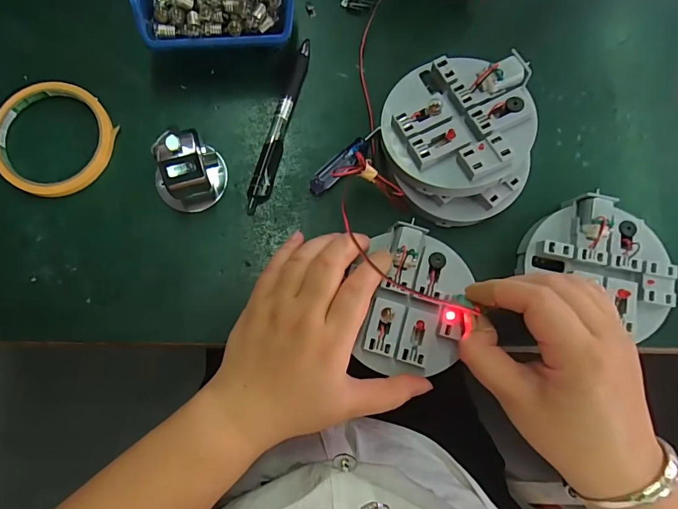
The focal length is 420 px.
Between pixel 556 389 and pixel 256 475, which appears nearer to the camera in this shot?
pixel 556 389

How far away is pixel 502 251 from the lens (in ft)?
1.121

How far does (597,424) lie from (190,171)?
27.8 centimetres

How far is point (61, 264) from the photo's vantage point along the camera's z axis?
29.3 cm

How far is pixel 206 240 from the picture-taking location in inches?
12.45

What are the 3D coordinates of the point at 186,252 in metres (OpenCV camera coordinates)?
(-0.118, -0.002, 0.312)

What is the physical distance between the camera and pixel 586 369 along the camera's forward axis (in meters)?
0.236

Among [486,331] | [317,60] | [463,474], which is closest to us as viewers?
[486,331]

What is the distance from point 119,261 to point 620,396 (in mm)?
326

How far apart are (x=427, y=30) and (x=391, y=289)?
9.13 inches

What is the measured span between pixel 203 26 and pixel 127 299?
205 millimetres

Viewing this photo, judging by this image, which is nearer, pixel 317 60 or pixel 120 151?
pixel 120 151

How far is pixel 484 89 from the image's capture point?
313 millimetres

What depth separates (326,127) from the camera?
345 millimetres

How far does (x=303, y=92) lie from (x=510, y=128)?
0.156 meters

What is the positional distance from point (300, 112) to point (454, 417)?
35.5 cm

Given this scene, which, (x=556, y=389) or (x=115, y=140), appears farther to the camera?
(x=115, y=140)

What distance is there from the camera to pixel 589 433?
24.7 centimetres

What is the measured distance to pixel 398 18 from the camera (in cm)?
36.7

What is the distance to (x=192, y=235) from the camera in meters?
0.315

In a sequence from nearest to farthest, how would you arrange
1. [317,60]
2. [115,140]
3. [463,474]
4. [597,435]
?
[597,435] < [115,140] < [317,60] < [463,474]

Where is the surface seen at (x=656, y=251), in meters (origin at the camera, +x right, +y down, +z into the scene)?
(0.223, -0.002, 0.335)

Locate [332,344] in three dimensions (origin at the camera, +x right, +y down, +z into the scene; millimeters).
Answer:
(-6, 57, 267)
